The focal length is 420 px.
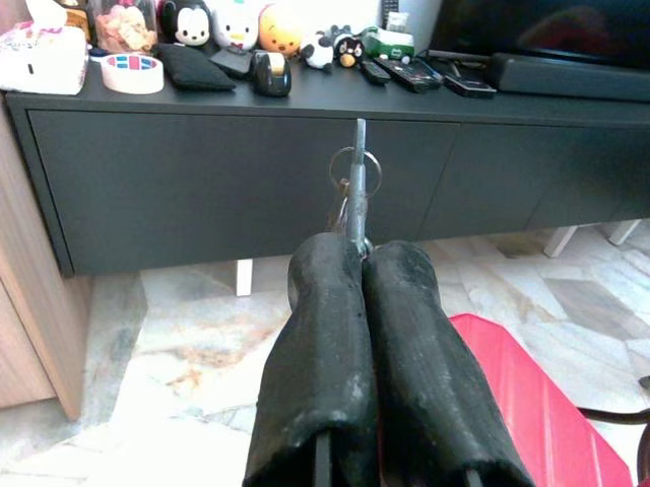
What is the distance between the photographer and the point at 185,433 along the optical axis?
784 millimetres

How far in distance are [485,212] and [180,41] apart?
2.626ft

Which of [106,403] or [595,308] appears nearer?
[106,403]

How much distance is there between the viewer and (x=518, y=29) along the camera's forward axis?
1.01 meters

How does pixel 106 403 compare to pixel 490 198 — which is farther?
pixel 490 198

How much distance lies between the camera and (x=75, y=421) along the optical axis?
0.77 meters

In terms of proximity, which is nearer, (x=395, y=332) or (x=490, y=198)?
(x=395, y=332)

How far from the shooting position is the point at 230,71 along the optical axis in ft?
2.46

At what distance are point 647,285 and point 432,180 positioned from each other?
1037 millimetres

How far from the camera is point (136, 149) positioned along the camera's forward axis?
64.1 cm

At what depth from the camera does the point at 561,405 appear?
44.7cm

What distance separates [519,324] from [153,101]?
105.4 cm

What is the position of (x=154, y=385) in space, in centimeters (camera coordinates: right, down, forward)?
(-35.1, 29.7, 84.6)

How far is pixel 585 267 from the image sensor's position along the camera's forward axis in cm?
141.3

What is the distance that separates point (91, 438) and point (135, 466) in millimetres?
100

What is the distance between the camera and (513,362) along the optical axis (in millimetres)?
484

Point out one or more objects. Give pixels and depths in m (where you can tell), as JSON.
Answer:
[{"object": "keys", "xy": [353, 189]}, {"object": "black cabinet", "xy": [203, 171], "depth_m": 0.706}]

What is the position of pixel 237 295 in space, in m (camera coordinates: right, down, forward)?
(-0.229, 0.142, 1.073)
